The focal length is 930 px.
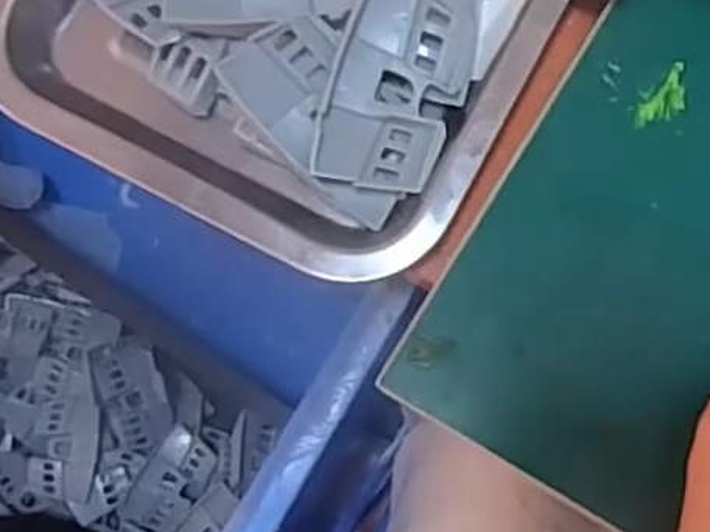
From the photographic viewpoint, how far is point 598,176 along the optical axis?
32.1 cm

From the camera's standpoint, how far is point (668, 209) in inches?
12.48

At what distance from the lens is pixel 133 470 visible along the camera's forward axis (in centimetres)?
68.6

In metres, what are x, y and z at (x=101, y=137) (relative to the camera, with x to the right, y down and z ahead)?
(-0.088, -0.044, 0.350)

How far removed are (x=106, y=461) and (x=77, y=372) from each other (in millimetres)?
67

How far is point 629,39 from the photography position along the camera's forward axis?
33.2 centimetres

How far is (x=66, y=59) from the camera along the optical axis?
0.370m

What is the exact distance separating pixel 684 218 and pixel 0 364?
0.538 metres

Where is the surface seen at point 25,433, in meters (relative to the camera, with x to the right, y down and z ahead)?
(-0.233, 0.123, 0.689)

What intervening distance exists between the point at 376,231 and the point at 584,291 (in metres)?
0.079

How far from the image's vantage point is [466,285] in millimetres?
317

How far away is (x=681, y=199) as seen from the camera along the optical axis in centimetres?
31.8

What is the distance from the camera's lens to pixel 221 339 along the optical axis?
2.506 feet

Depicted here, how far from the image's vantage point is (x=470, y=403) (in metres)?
0.309

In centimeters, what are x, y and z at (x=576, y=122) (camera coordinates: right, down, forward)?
(7.9, -5.0, 32.8)

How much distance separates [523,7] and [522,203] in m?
0.077
